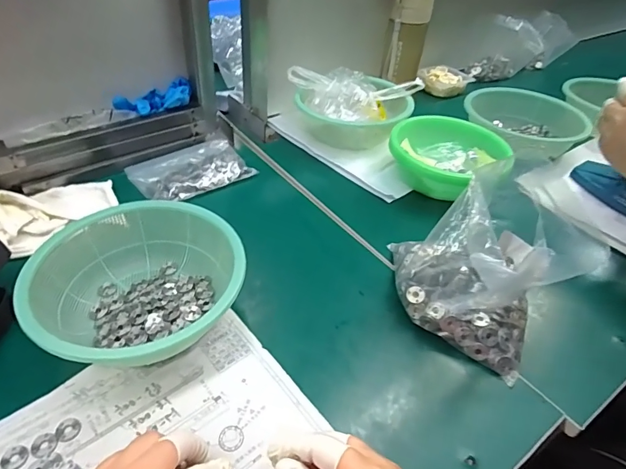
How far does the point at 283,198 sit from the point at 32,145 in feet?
1.058

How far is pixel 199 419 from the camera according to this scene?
0.331 meters

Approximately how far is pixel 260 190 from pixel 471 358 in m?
0.333

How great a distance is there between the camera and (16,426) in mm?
320

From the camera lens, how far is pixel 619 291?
0.481 meters

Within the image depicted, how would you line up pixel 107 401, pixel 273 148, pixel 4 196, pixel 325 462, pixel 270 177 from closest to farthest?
pixel 325 462
pixel 107 401
pixel 4 196
pixel 270 177
pixel 273 148

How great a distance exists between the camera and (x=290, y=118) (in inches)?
29.02

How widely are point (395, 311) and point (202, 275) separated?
205 millimetres

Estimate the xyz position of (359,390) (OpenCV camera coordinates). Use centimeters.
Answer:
(4.2, 14.4, 38.8)

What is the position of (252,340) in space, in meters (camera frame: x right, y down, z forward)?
(-0.057, 0.099, 0.391)

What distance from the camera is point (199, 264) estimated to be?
447 mm

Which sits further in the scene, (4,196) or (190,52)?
(190,52)

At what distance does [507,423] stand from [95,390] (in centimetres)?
34.1

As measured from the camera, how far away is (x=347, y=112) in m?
0.626

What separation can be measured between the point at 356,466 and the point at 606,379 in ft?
0.937

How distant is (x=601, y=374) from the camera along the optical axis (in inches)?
15.88

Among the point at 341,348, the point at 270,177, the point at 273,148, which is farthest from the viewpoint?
the point at 273,148

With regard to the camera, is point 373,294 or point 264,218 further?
point 264,218

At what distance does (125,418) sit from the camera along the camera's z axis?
329 millimetres

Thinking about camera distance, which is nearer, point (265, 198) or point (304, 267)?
point (304, 267)

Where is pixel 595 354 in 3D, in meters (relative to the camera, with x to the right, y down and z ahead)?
(0.281, 0.120, 0.426)

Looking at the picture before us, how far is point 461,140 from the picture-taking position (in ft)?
2.078

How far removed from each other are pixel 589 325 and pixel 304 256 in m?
0.317
